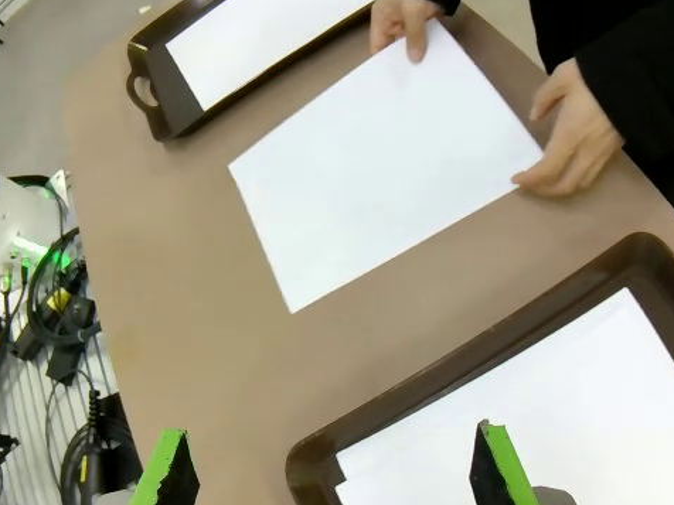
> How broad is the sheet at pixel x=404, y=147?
30.3 cm
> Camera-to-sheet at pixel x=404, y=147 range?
52.4 cm
